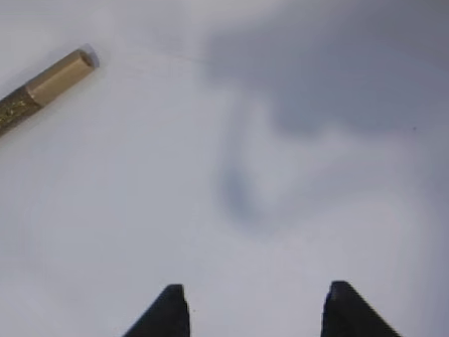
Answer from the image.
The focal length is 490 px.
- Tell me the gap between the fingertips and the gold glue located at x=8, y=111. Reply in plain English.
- The gold glue located at x=8, y=111 lies roughly 18.6 cm from the fingertips.
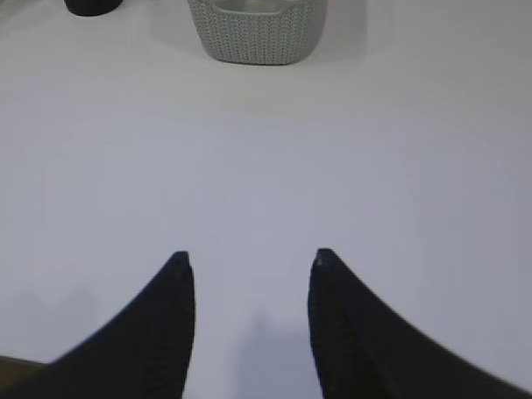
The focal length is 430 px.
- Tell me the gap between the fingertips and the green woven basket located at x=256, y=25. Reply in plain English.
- The green woven basket located at x=256, y=25 lies roughly 38.5 cm from the fingertips.
